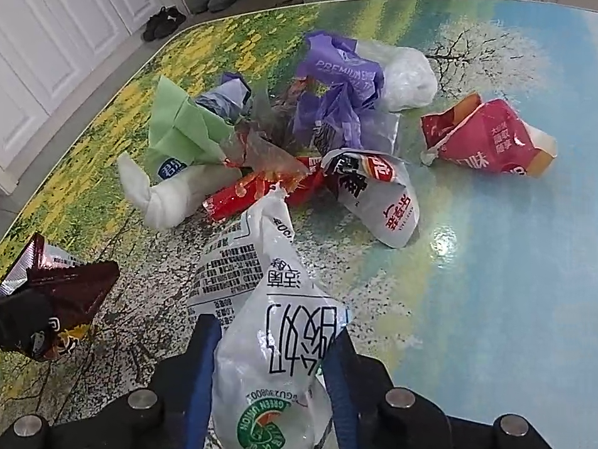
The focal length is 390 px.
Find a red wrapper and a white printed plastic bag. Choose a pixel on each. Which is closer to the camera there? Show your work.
Red wrapper: at (232, 200), depth ≈ 20.1 cm
White printed plastic bag: at (281, 322), depth ≈ 10.9 cm
Comparison: 10.9 < 20.1
Closer: white printed plastic bag
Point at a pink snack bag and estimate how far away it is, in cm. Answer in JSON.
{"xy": [476, 135], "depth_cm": 16.5}
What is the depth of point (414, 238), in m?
0.18
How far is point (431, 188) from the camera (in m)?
0.19
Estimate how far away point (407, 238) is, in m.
0.17
